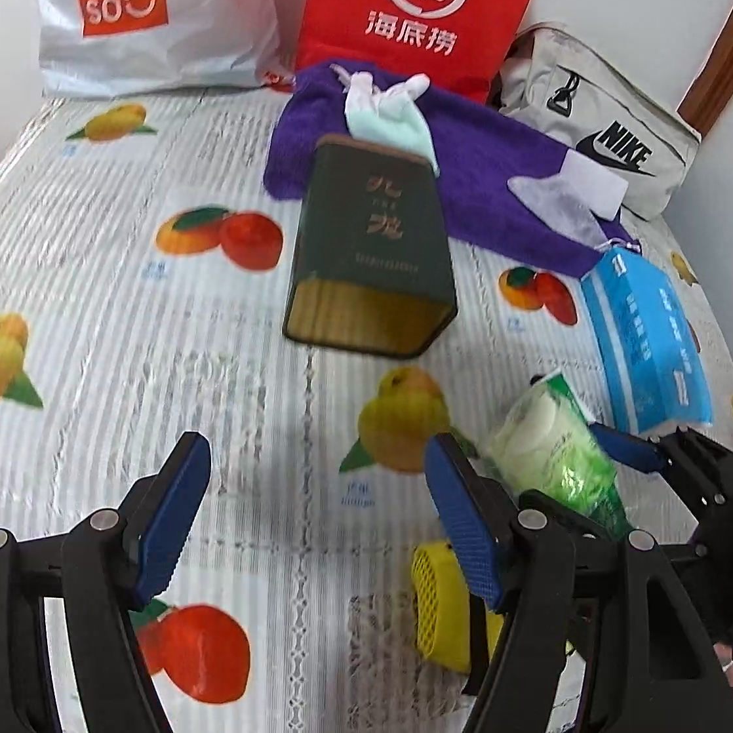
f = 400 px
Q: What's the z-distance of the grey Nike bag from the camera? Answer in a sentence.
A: The camera sees the grey Nike bag at a depth of 37.0 centimeters.
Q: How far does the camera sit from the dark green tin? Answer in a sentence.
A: The z-distance from the camera to the dark green tin is 18.7 centimeters.
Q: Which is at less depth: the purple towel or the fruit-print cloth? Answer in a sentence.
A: Of the purple towel and the fruit-print cloth, the shallower in depth is the fruit-print cloth.
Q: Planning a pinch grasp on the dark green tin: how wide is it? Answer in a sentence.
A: The dark green tin is roughly 7.9 centimeters across.
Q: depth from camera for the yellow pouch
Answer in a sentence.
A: Seen from the camera, the yellow pouch lies at a depth of 14.1 centimeters.
